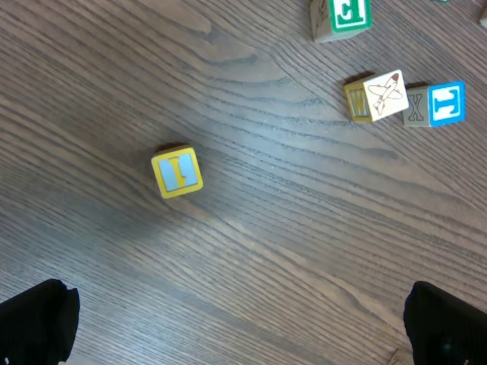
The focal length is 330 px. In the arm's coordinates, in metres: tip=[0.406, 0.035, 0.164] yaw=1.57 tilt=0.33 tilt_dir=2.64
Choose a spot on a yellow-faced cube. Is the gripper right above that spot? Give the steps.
Yellow-faced cube: pixel (175, 165)
Spot straight below the gripper: (193, 190)
Gap right in the picture ≈ -0.015 m
Gap up in the picture ≈ 0.023 m
Picture right, in the arm's axes = (cos(yaw), sin(yaw)) = (cos(1.57), sin(1.57)) = (0.001, 1.000)
Picture up, in the arm's axes = (-sin(yaw), cos(yaw)) = (-1.000, 0.001)
Move = gap right × picture right + gap up × picture up = -0.015 × (0.001, 1.000) + 0.023 × (-1.000, 0.001) = (-0.023, -0.015) m
Goal = tip + move = (0.406, 0.035) + (-0.023, -0.015) = (0.383, 0.020) m
Distance to move = √((-0.023)² + (-0.015)²) = 0.027 m
Lined up (within 0.02 m)? 0.027 ≥ 0.02, so no
